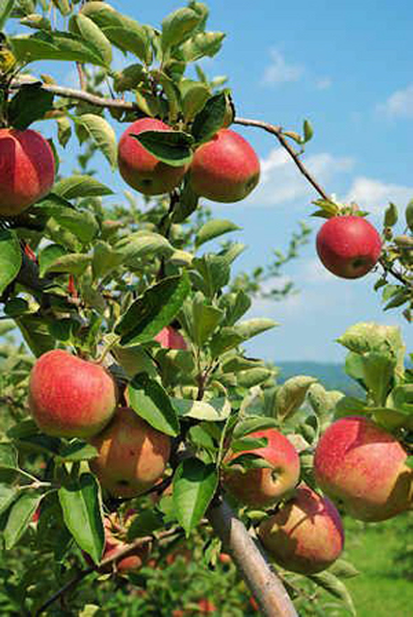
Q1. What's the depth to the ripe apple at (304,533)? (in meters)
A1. Roughly 0.959m.

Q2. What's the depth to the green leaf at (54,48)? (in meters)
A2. Roughly 0.770m.

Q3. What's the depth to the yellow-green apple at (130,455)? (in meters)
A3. Roughly 0.822m.

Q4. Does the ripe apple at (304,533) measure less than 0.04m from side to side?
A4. nope

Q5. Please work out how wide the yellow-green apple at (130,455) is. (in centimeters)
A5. It measures about 6.8cm.

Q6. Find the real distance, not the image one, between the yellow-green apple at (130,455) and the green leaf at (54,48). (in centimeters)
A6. I'd say 32.7cm.

